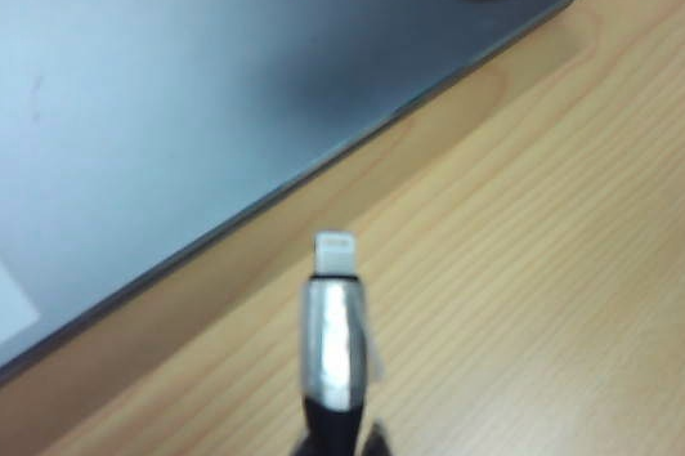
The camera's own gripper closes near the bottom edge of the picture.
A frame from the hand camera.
**Question:** I need to center on the silver laptop. Shift left or right? Answer in JSON.
**Answer:** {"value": "left"}

**Question:** How far forward, along the gripper's axis, is the silver laptop from the tips of the jaws? [centimeters] Round it. Answer in JSON.
**Answer:** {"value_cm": 11}

**Question:** Robot, how far up or down in your own frame do you need to shift to line up with the silver laptop? [centimeters] Round it. Answer in JSON. Use signs: + is down.
**Answer:** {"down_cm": -4}

